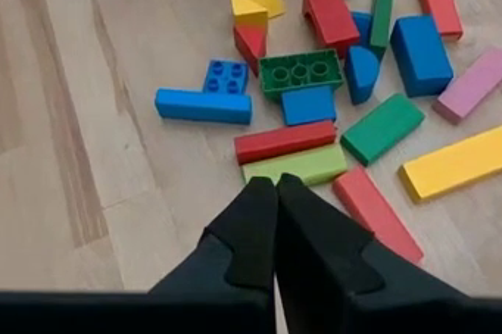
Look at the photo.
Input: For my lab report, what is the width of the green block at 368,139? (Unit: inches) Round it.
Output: Around 1in, I'd say.
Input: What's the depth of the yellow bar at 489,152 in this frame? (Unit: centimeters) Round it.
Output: Roughly 35cm.
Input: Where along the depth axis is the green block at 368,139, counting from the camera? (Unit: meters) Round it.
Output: I'd estimate 0.36m.
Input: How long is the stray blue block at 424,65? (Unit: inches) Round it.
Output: 3in.
